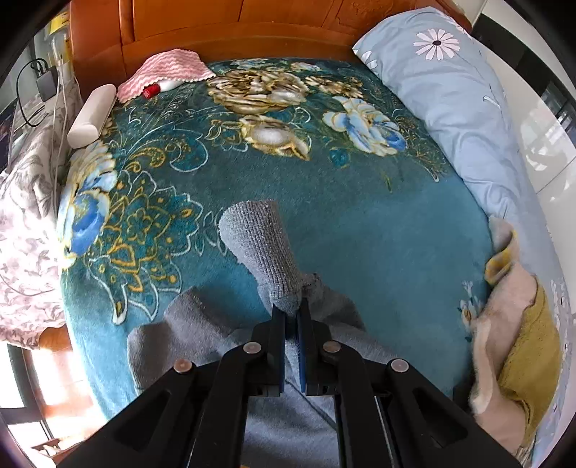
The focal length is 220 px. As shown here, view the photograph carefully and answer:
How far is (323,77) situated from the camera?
0.445 m

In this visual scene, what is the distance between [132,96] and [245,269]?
0.423m

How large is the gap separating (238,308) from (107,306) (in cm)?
14.5

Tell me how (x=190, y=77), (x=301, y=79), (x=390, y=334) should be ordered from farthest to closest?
(x=301, y=79) > (x=190, y=77) > (x=390, y=334)

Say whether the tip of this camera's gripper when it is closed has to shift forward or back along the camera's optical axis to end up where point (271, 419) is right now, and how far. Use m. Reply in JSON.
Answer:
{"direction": "forward", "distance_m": 0.027}

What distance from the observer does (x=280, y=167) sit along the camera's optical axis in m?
0.288

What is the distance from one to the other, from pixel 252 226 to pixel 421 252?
0.905 feet

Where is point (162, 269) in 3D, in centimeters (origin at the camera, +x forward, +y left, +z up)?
(19.9, 12.6, -2.3)

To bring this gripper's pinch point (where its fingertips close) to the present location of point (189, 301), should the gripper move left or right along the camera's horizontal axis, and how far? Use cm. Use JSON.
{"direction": "left", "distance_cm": 8.2}

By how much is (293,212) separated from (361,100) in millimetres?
401

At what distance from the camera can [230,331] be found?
17.6 centimetres

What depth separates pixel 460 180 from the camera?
0.397 meters

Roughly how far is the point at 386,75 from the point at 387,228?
57.8 cm

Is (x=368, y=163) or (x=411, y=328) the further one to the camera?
(x=368, y=163)

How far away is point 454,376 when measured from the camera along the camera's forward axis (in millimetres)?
209

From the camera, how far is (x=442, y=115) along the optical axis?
39.0 centimetres

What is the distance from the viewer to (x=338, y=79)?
1.503 ft

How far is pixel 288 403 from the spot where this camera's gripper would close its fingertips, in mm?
117

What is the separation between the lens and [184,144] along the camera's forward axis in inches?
10.69

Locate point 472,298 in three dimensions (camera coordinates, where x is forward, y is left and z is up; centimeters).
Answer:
(27.0, -31.6, -8.9)

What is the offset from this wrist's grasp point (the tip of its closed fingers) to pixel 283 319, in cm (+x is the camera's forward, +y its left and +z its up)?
(-3.3, 0.1, 0.2)

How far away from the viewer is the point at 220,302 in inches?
7.86

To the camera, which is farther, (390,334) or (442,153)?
(442,153)

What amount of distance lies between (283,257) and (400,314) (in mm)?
202

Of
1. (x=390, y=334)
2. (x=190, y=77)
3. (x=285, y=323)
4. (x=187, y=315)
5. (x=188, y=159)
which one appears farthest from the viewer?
(x=190, y=77)

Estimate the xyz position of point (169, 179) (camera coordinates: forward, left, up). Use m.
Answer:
(0.244, 0.148, 0.086)

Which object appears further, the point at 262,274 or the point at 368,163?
the point at 368,163
